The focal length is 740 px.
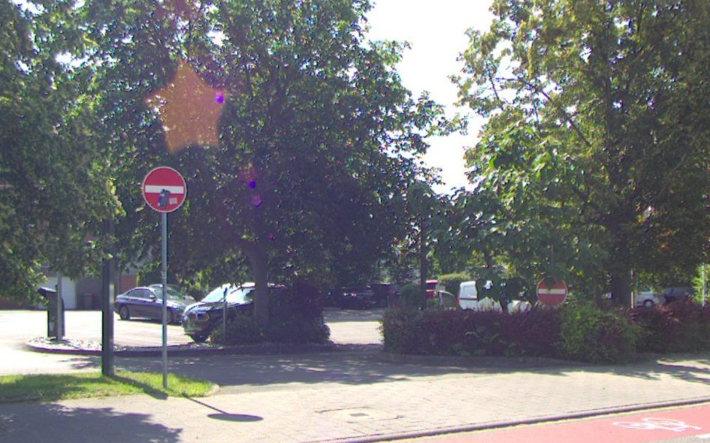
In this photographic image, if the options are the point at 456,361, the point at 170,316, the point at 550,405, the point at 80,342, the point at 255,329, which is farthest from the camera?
the point at 170,316

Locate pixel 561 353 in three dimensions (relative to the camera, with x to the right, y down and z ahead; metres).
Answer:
(3.85, 2.40, 14.22)

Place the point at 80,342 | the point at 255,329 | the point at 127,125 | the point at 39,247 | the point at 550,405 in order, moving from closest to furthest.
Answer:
the point at 39,247
the point at 550,405
the point at 127,125
the point at 80,342
the point at 255,329

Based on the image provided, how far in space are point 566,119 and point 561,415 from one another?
37.1 feet

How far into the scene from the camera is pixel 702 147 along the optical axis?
18.3 m

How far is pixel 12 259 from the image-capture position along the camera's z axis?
741 centimetres

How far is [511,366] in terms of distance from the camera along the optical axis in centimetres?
1287

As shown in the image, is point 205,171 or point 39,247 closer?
point 39,247

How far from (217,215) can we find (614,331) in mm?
10547

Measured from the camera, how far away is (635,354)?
14795 mm

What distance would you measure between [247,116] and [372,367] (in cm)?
1094

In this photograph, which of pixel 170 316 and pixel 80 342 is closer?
pixel 80 342

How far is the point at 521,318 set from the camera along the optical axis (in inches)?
565

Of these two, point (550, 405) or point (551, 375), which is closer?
point (550, 405)

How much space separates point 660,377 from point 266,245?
11.9 m

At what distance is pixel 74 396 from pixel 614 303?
10.5 meters

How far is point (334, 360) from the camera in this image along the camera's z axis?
47.6 ft

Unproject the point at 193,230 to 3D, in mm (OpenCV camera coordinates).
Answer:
(-4160, 219, 18668)

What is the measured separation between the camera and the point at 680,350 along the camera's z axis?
1517 cm

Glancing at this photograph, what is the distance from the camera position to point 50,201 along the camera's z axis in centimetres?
783

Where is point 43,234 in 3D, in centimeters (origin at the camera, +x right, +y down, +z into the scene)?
(-359, 14, 824)

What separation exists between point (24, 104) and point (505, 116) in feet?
44.7

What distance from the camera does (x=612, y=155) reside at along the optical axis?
1816 cm
